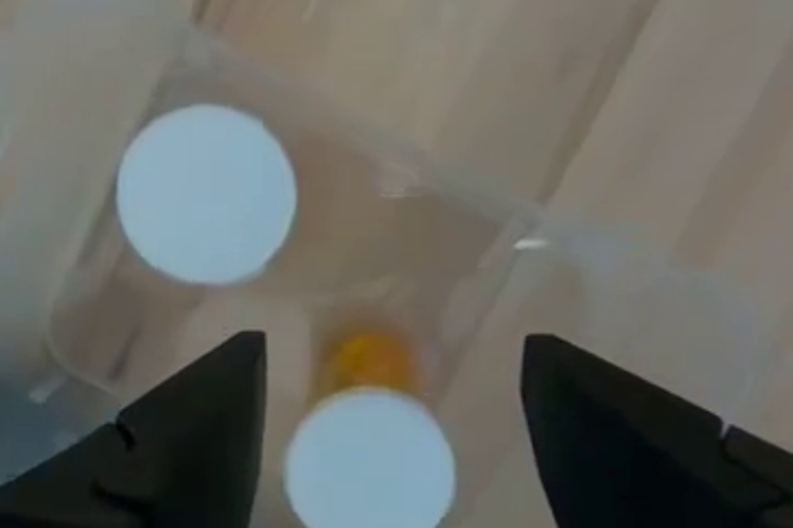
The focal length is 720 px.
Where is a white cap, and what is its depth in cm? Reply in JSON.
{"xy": [369, 462], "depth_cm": 17.8}
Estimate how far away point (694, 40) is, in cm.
24.0
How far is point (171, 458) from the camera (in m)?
0.066
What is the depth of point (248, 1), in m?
0.240
